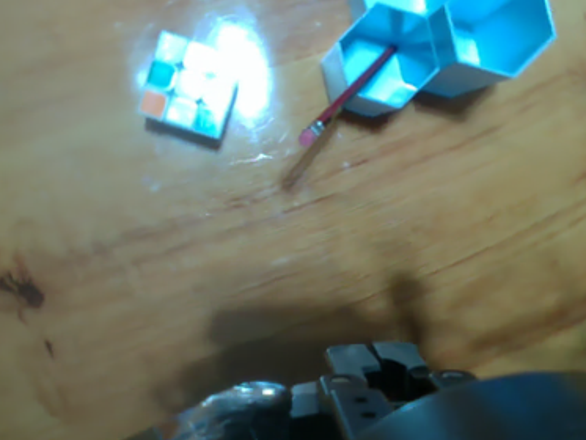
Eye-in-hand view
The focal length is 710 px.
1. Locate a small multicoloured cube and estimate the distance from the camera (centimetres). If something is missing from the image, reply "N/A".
(190, 84), 44 centimetres
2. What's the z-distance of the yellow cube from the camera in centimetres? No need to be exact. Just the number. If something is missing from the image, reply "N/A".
N/A
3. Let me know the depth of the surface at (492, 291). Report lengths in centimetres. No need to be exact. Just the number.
53
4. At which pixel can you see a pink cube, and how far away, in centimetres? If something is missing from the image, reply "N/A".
N/A
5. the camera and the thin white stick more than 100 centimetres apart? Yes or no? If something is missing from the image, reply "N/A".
N/A
